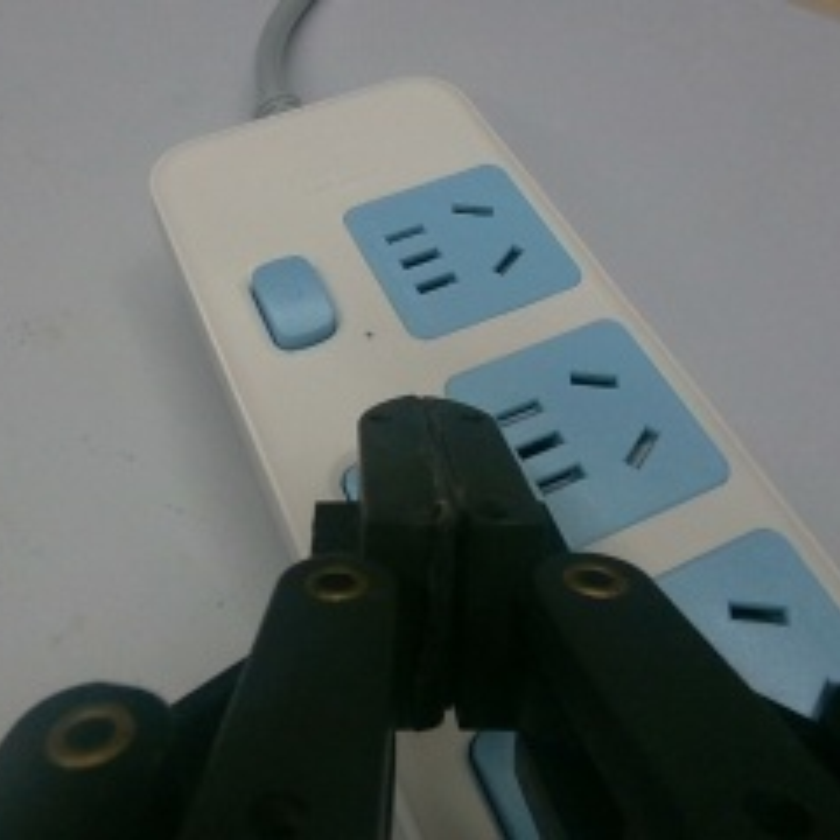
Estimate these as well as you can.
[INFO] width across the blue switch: 12mm
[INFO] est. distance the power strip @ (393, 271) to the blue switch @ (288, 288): 19mm
